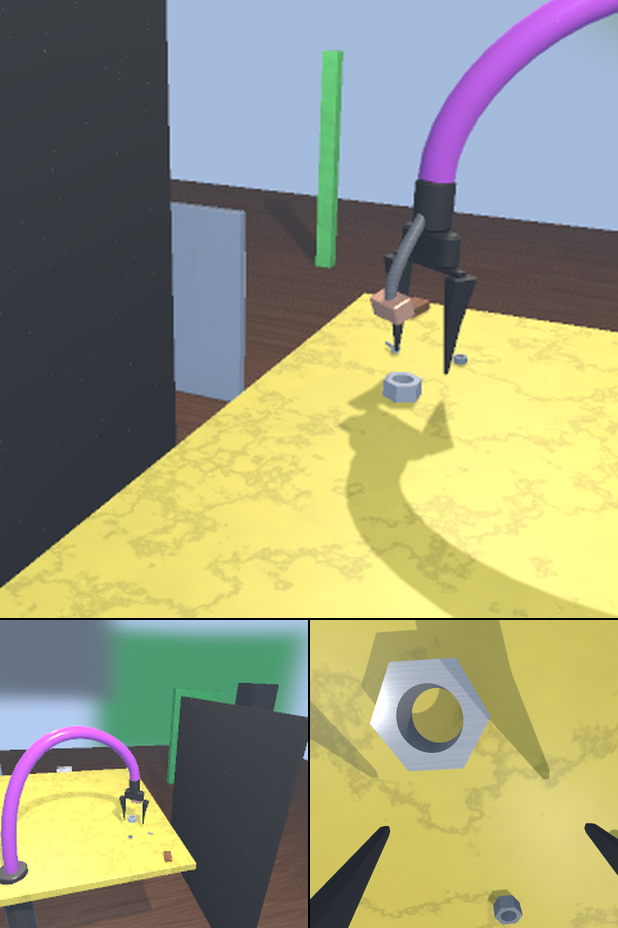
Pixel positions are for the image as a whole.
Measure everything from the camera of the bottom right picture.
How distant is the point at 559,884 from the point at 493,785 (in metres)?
0.087

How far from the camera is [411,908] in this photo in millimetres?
134

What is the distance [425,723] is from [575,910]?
0.162 metres

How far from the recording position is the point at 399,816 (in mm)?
107

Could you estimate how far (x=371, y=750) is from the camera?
0.094m

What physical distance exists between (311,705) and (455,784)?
7.6cm

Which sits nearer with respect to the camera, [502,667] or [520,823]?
[502,667]

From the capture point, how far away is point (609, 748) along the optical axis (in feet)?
0.299

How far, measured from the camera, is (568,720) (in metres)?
0.087

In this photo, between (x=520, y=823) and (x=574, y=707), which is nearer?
(x=574, y=707)

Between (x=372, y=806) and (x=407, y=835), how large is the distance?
0.027m

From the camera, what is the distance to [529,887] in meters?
0.125

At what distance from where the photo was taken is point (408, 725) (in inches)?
3.20

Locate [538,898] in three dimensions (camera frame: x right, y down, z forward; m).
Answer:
(0.051, 0.086, 0.129)

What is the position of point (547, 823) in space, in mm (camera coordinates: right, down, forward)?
(48, 28, 107)

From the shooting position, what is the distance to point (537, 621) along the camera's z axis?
0.074m
